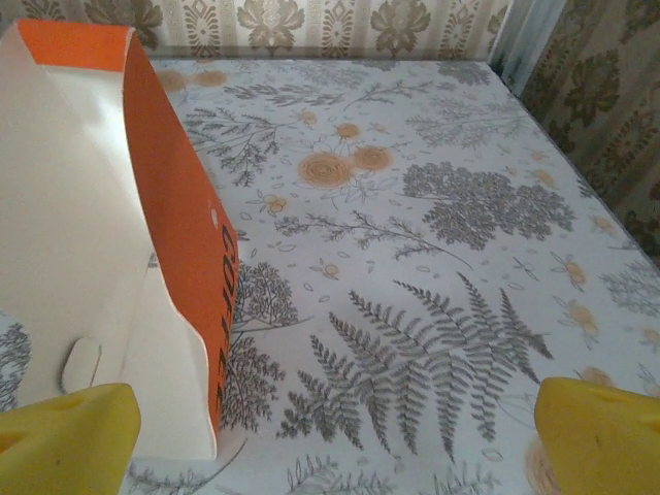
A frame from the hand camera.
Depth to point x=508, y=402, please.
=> 208 millimetres.
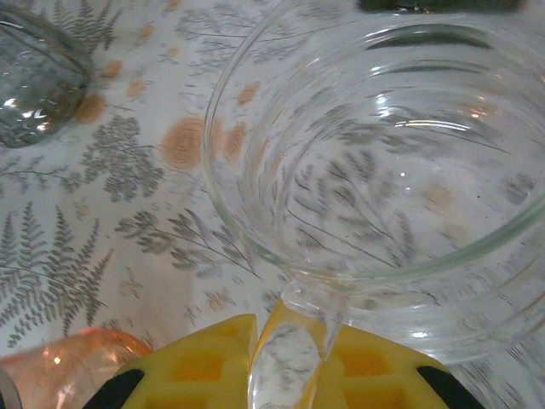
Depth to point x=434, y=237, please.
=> 167 millimetres.
